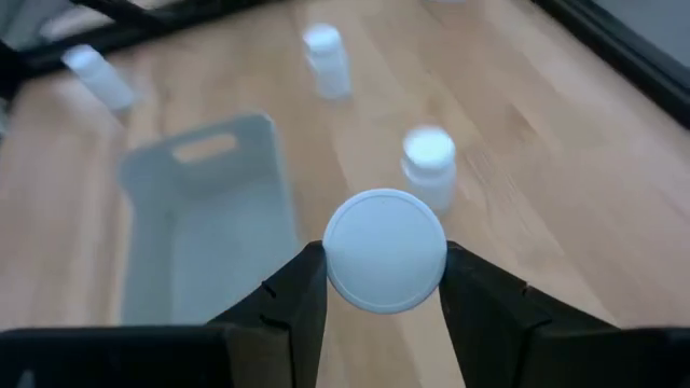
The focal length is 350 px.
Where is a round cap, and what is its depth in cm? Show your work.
Pixel: (384, 237)
Edge pixels: (384, 189), (384, 313)
Apparent size = 313 − 189 = 124 px
Actual size ≈ 3.3 cm
Depth = focal length × actual size / apparent size = 350 × 3.3 / 124 = 9.3 cm
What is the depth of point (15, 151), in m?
0.447
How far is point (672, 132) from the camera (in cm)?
30.3
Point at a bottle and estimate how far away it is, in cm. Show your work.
Pixel: (327, 55)
Edge pixels: (316, 24), (340, 97)
Apparent size = √((340 − 316)² + (97 − 24)²) = 77 px
Actual size ≈ 7.9 cm
Depth = focal length × actual size / apparent size = 350 × 7.9 / 77 = 35.9 cm
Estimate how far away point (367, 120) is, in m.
0.373
